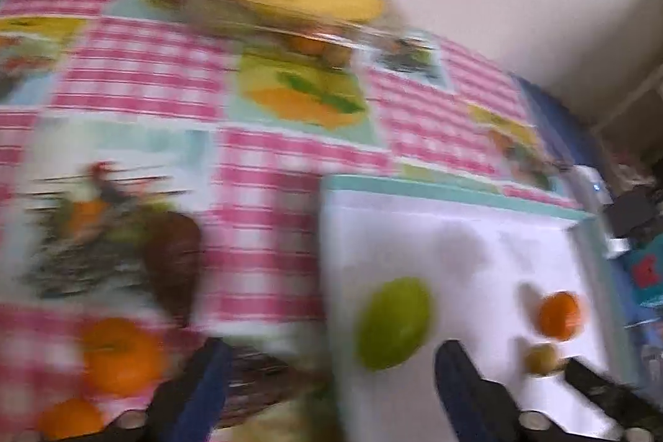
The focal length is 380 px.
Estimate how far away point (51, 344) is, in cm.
14.3
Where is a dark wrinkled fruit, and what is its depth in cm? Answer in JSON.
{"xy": [172, 241], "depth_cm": 16.4}
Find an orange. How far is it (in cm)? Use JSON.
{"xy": [72, 418], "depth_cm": 11.3}
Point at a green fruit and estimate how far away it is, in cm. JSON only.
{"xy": [392, 328], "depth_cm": 17.9}
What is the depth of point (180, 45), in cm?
25.4
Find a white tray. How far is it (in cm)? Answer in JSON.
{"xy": [482, 252], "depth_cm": 27.1}
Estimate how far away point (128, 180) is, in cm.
19.4
